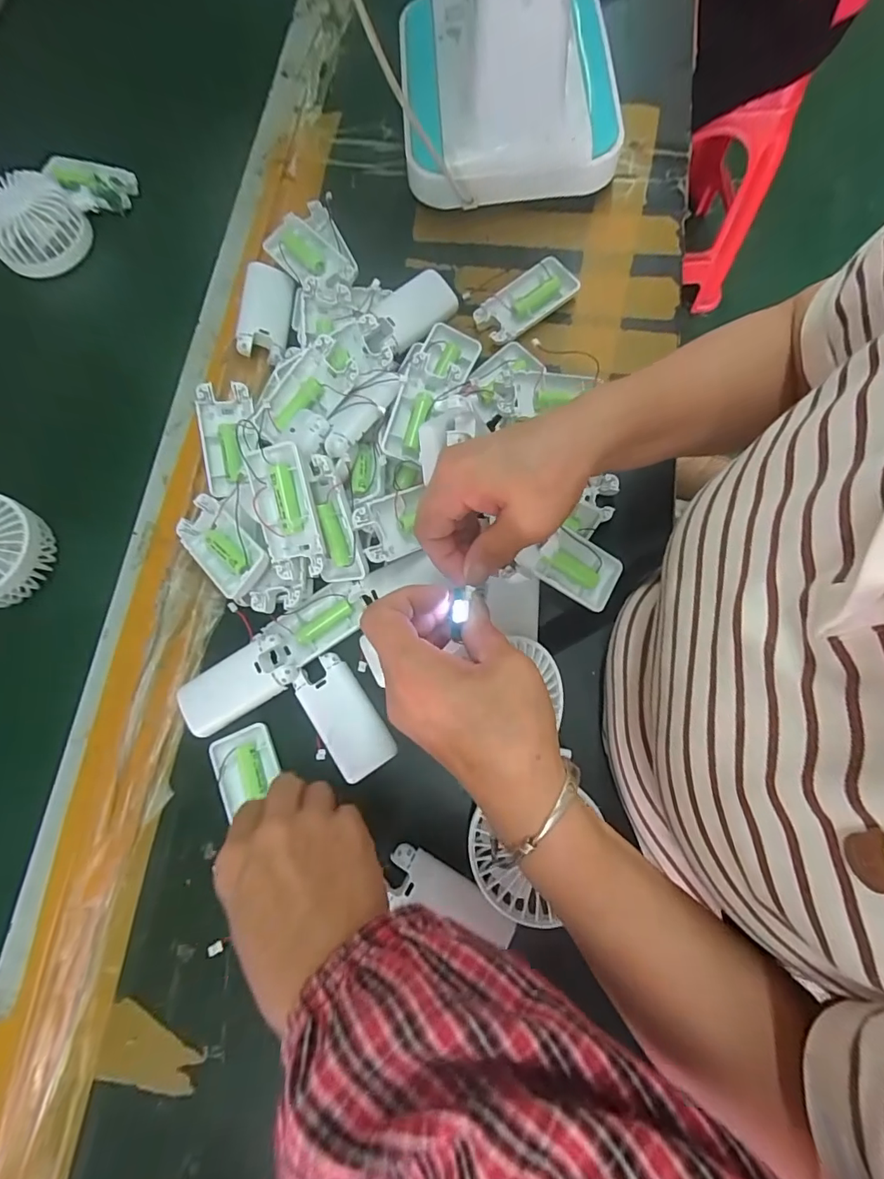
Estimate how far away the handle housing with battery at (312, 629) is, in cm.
37.7
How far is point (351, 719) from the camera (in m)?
0.358
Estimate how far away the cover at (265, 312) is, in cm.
44.4
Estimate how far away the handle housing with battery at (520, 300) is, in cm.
44.1
